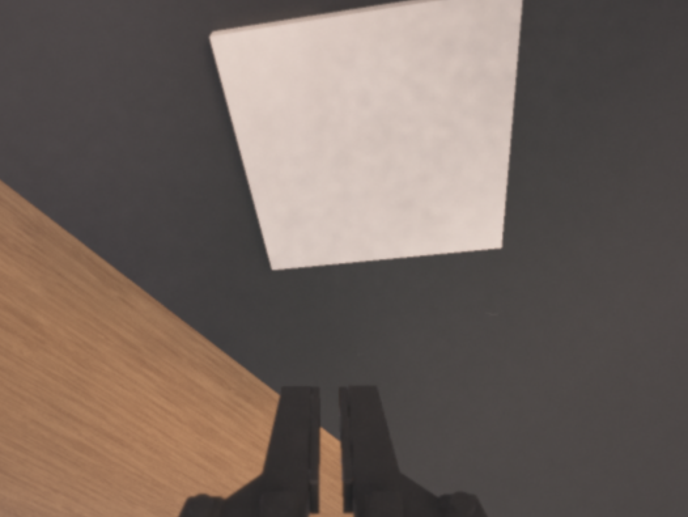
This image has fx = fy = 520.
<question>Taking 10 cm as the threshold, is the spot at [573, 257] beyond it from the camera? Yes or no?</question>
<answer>yes</answer>
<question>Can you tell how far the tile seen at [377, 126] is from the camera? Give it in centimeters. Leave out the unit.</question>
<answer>17.1</answer>
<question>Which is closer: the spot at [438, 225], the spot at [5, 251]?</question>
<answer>spot at [438, 225]</answer>
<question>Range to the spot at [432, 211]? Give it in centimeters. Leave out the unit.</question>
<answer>19.1</answer>
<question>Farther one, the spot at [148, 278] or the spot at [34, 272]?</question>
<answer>spot at [34, 272]</answer>
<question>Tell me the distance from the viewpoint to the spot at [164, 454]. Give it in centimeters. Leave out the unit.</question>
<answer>163.8</answer>
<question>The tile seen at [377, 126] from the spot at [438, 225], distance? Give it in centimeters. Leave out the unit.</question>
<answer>4.6</answer>
